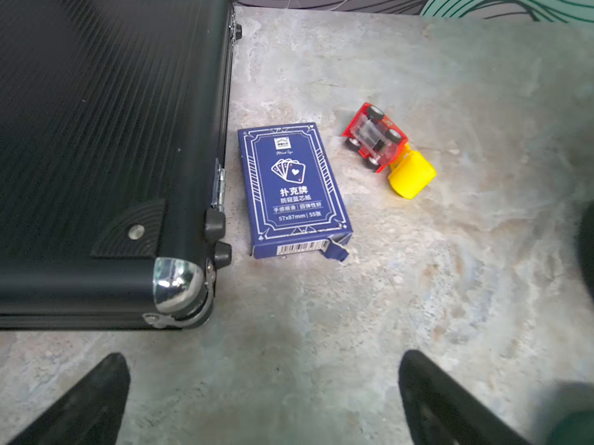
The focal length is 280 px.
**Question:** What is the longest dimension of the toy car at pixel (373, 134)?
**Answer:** ~0.068 m

